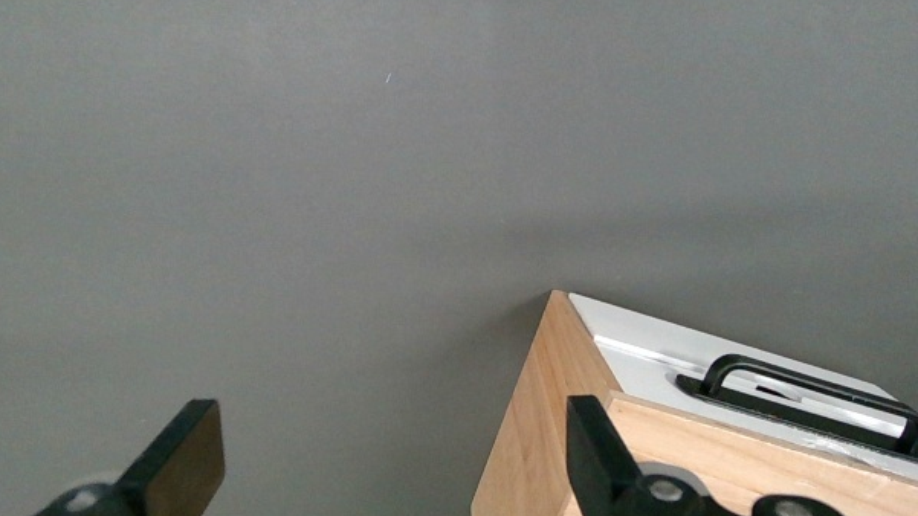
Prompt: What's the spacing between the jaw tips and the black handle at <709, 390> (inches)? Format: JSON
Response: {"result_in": 13.2}

